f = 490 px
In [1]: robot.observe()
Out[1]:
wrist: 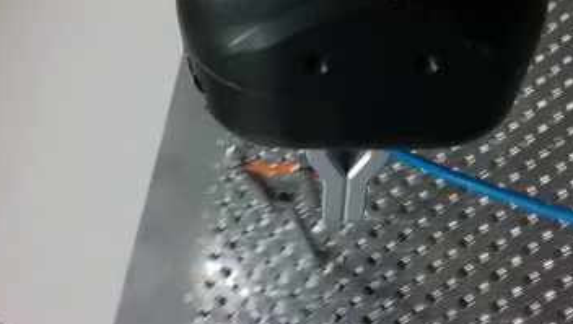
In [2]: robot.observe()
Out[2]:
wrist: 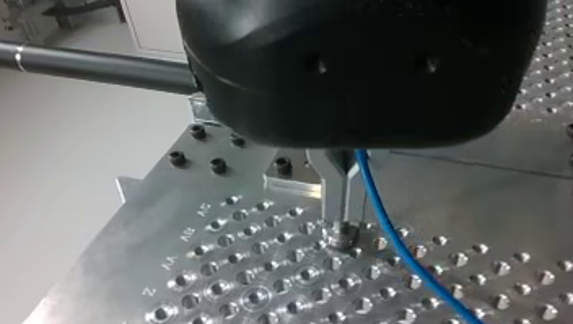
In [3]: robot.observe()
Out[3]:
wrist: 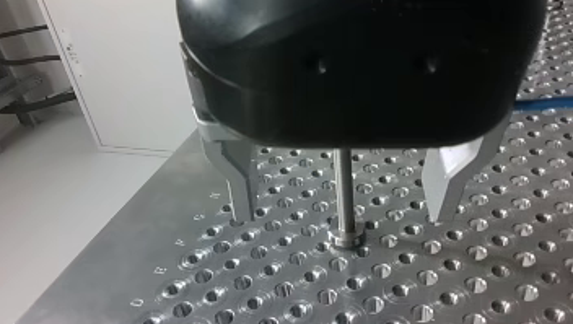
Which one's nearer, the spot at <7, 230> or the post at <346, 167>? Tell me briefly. Closer: the post at <346, 167>
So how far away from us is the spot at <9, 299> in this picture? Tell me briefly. 48.5 inches from the camera.
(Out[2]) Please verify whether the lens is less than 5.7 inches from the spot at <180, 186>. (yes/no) No.
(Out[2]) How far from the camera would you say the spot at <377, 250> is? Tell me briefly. It's about 10.0 inches away.
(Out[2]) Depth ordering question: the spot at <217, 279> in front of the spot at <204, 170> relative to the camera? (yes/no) Yes.
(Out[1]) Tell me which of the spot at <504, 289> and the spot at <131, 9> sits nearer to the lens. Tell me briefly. The spot at <504, 289> is nearer.
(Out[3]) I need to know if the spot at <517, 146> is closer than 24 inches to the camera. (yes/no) Yes.
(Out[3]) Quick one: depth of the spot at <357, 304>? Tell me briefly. 8.2 inches.
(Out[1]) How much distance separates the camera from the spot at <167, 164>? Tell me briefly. Somewhere near 15.2 inches.
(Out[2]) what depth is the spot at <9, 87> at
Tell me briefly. Roughly 73.4 inches from the viewpoint.
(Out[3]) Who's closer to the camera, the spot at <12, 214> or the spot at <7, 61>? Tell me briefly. The spot at <12, 214>, I think.
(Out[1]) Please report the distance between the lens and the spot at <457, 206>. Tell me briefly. I'd estimate 13.2 inches.
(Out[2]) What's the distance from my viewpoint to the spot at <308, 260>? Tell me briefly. I'd say 10.0 inches.
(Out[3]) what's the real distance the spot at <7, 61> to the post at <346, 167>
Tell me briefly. About 77.5 inches, straight-line.
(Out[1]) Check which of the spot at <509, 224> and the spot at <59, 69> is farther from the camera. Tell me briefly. The more distant is the spot at <59, 69>.
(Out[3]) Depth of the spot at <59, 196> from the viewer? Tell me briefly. Roughly 61.6 inches from the viewpoint.
